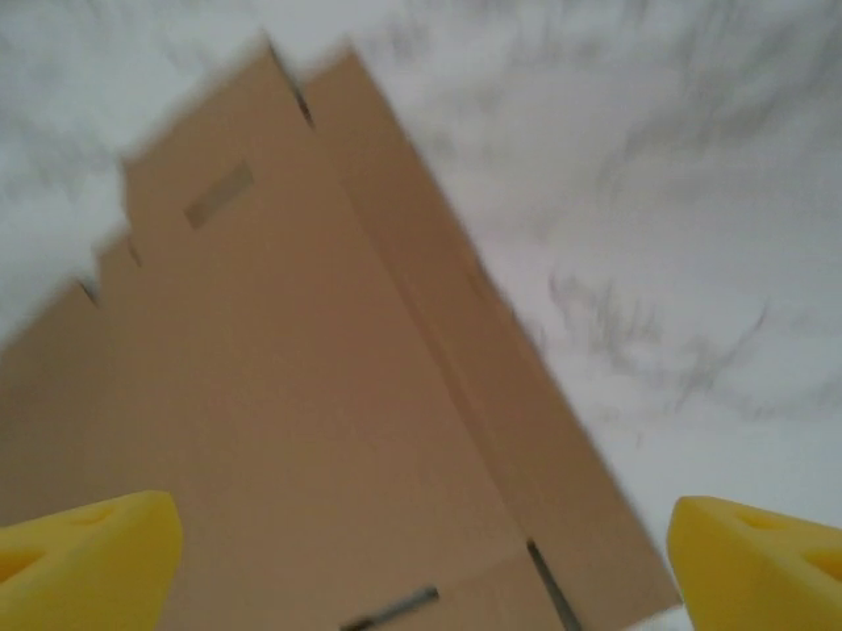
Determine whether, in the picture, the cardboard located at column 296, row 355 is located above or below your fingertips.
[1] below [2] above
[2] above
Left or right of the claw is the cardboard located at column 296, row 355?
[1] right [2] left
[2] left
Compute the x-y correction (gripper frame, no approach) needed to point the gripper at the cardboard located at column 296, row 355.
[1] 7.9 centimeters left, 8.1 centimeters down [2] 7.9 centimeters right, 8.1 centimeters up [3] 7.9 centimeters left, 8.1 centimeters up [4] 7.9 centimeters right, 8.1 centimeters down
[1] 7.9 centimeters left, 8.1 centimeters down
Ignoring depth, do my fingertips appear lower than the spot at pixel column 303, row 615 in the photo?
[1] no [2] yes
[1] no
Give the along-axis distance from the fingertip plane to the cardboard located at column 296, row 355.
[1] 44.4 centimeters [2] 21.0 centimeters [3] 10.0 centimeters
[2] 21.0 centimeters
